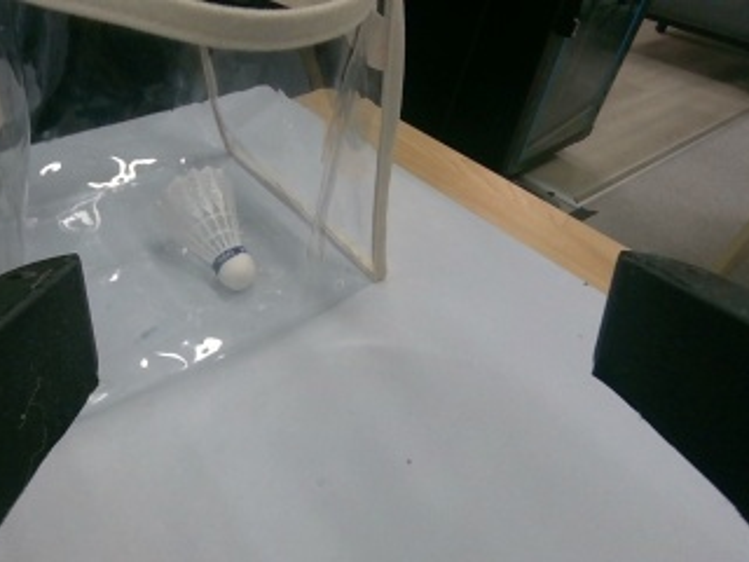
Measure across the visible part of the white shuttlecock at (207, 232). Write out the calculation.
True size ≈ 3.8 cm
Edge pixels: (184, 240), (237, 223)
Size in the image = sqrt((237 - 184)^2 + (240 - 223)^2) = 56 px
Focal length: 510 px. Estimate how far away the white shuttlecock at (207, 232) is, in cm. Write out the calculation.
Distance from the camera = focal length * true size / size in the image = 510 * 3.8 / 56 = 34.6 cm
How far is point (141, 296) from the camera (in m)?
0.335
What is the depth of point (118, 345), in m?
0.304
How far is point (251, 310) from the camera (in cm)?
33.2
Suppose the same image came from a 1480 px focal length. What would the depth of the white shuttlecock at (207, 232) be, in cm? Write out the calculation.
Distance from the camera = focal length * true size / size in the image = 1480 * 3.8 / 56 = 100.4 cm
